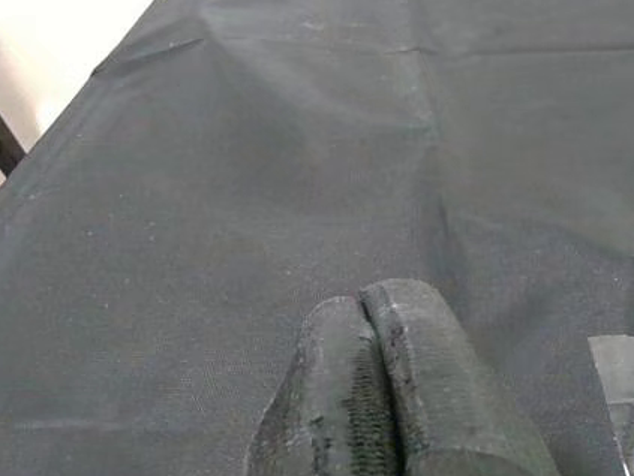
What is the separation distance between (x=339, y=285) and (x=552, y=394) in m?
0.077

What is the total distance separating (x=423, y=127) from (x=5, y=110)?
2.864 ft

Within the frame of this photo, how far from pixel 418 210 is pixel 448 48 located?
0.441 ft

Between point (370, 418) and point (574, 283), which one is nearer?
point (370, 418)

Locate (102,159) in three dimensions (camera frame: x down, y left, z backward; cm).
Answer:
(-3.4, 9.3, -27.0)

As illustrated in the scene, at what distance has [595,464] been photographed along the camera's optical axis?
141 millimetres

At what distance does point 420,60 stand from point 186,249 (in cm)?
16.6

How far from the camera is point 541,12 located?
13.84 inches

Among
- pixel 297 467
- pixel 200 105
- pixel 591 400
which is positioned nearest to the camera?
pixel 297 467

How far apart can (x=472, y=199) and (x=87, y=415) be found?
0.150 meters

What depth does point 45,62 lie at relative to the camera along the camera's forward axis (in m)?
0.908

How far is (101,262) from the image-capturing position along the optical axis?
22.4cm

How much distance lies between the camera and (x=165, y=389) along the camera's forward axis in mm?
183

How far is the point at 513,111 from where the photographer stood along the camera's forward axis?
27.4 centimetres

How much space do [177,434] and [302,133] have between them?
0.499 ft

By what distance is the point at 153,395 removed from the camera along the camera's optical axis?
0.598 ft

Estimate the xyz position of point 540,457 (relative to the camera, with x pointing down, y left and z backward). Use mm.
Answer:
(22, -23, -61)

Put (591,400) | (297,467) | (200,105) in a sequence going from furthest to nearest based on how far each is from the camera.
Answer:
(200,105)
(591,400)
(297,467)

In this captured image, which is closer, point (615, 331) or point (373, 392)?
point (373, 392)

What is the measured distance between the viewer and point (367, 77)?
311 millimetres

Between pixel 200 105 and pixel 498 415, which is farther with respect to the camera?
pixel 200 105

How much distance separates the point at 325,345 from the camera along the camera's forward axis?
0.075 m

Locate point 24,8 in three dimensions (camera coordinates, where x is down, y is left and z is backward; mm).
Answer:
(-323, 411, -872)
